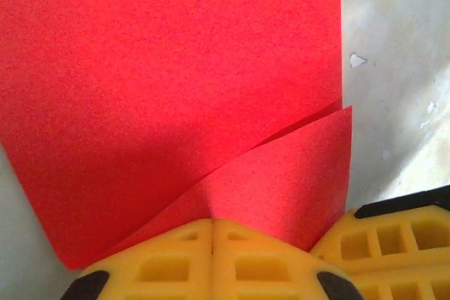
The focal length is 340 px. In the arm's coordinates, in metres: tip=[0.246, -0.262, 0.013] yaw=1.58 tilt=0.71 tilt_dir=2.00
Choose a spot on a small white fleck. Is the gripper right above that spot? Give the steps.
Small white fleck: pixel (355, 60)
Spot straight below the gripper: (211, 235)
Offset right in the picture ≈ 0.066 m
Offset up in the picture ≈ 0.047 m
Picture right, in the arm's axes = (cos(yaw), sin(yaw)) = (cos(1.58), sin(1.58)) = (-0.009, 1.000)
Picture up, in the arm's axes = (-sin(yaw), cos(yaw)) = (-1.000, -0.009)
Move = offset right × picture right + offset up × picture up = 0.066 × (-0.009, 1.000) + 0.047 × (-1.000, -0.009) = (-0.048, 0.066) m
Goal = tip + move = (0.246, -0.262) + (-0.048, 0.066) = (0.198, -0.196) m
Length of the move = √((-0.048)² + 0.066²) = 0.082 m
Lined up (within 0.02 m)? 0.082 ≥ 0.02, so no
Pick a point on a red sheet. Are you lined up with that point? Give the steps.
Red sheet: pixel (135, 44)
Spot straight below the gripper: (211, 235)
Offset right in the picture ≈ -0.022 m
Offset up in the picture ≈ 0.052 m
Picture right, in the arm's axes = (cos(yaw), sin(yaw)) = (cos(1.58), sin(1.58)) = (-0.009, 1.000)
Picture up, in the arm's axes = (-sin(yaw), cos(yaw)) = (-1.000, -0.009)
Move = offset right × picture right + offset up × picture up = -0.022 × (-0.009, 1.000) + 0.052 × (-1.000, -0.009) = (-0.052, -0.022) m
Goal = tip + move = (0.246, -0.262) + (-0.052, -0.022) = (0.194, -0.284) m
Length of the move = √((-0.052)² + (-0.022)²) = 0.056 m
Lined up (within 0.02 m)? 0.056 ≥ 0.02, so no
